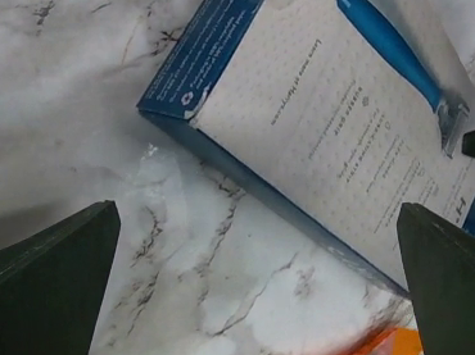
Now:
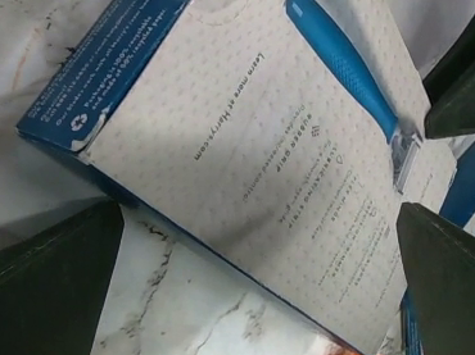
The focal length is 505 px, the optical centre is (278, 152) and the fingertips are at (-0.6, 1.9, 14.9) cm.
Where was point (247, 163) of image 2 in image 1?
[311, 127]
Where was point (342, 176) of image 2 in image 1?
[390, 139]
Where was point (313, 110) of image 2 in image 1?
[363, 84]
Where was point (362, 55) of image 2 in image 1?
[404, 37]
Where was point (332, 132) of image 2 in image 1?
[380, 102]
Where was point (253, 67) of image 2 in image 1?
[313, 51]
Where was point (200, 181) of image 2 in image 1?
[276, 141]
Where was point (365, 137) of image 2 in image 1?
[410, 107]
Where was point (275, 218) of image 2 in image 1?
[335, 173]
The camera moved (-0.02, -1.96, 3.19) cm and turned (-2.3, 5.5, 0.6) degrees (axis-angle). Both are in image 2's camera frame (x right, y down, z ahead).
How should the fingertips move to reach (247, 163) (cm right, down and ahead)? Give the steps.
Same point in image 1: (311, 127)
Lens distortion: small
Corrected for the turn = (311, 127) rotated by (2.3, -5.5, -0.6) degrees = (262, 107)
Parallax in y = 107 - 163 = -56 px
Pixels from centre = 107 - 152 = -45 px
Depth = (focal length · move down - pixels from centre · move ahead) / parallax = (505 · (-1.96) - (-45) · 3.19) / (-56) = (-989.8 - (-143.55)) / (-56) = -846.25 / (-56) = 15.1 cm
Right of the camera = (x - centre x) · depth / focal length = (247 - 278) · 15.1 / 505 = -0.9 cm
Down from the camera = (y - centre y) · depth / focal length = (163 - 152) · 15.1 / 505 = 0.3 cm
Offset = (right, down, depth) - fingertips = (-0.9, 0.3, 15.1) - (-0.6, 1.9, 14.9) = (-0.3, -1.6, 0.2) cm
Is that point where the fingertips would close? maybe
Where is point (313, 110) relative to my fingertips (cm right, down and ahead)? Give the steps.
Same point in image 1: (363, 84)
Lens distortion: small
Corrected for the turn = (363, 84) rotated by (2.3, -5.5, -0.6) degrees = (313, 63)
Parallax in y = 63 - 110 = -47 px
Pixels from centre = 63 - 152 = -89 px
Depth = (focal length · move down - pixels from centre · move ahead) / parallax = (505 · (-1.96) - (-89) · 3.19) / (-47) = (-989.8 - (-283.91)) / (-47) = -705.89 / (-47) = 15.0 cm
Right of the camera = (x - centre x) · depth / focal length = (313 - 278) · 15.0 / 505 = 1.0 cm
Down from the camera = (y - centre y) · depth / focal length = (110 - 152) · 15.0 / 505 = -1.2 cm
Offset = (right, down, depth) - fingertips = (1.0, -1.2, 15.0) - (-0.6, 1.9, 14.9) = (1.6, -3.1, 0.1) cm
Is that point where the fingertips would close? no
